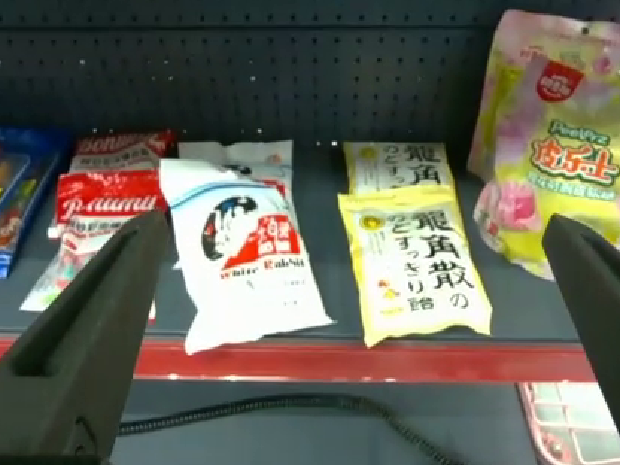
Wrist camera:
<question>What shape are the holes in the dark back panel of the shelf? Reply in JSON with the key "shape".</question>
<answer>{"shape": "round"}</answer>
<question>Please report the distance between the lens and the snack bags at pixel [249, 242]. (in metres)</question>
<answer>0.449 m</answer>
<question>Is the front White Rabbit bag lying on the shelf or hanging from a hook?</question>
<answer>It is lying on the shelf.</answer>
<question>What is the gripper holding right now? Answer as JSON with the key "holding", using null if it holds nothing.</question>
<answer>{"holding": null}</answer>
